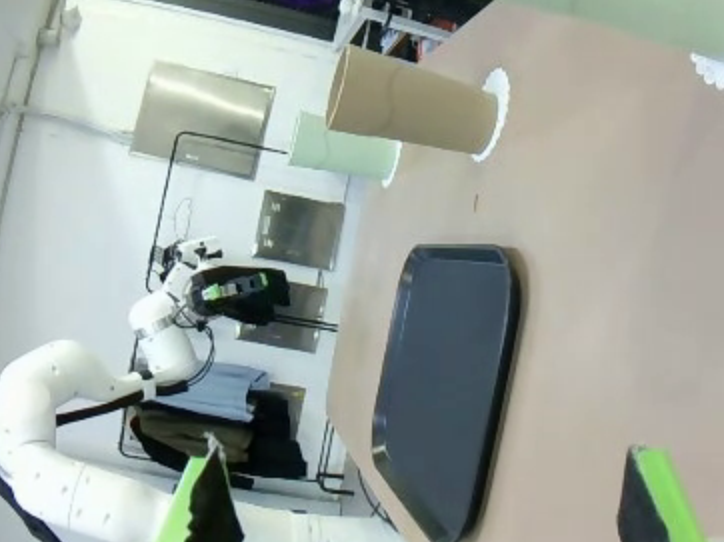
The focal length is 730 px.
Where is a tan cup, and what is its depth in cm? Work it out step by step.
Pixel: (383, 97)
Edge pixels: (406, 140), (421, 69)
Apparent size = sqrt((421 - 406)^2 + (140 - 69)^2) = 73 px
Physical size ≈ 6.9 cm
Depth = focal length * physical size / apparent size = 730 * 6.9 / 73 = 69.0 cm
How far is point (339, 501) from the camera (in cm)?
440.5
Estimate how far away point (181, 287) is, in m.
1.321
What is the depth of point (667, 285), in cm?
38.5
